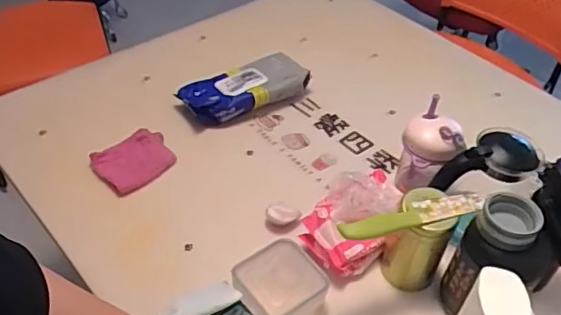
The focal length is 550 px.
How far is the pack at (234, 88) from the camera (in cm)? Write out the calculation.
Endpoints: (189, 110), (307, 68)
Actual size ~ 24.6 cm
Size in the image = sqrt((307 - 189)**2 + (110 - 68)**2) = 125 px
Depth = focal length * actual size / size in the image = 550 * 24.6 / 125 = 108.2 cm
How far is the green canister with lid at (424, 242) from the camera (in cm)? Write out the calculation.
Endpoints: (437, 189), (398, 288)
Actual size ~ 15.6 cm
Size in the image = sqrt((437 - 398)**2 + (288 - 189)**2) = 106 px
Depth = focal length * actual size / size in the image = 550 * 15.6 / 106 = 80.9 cm
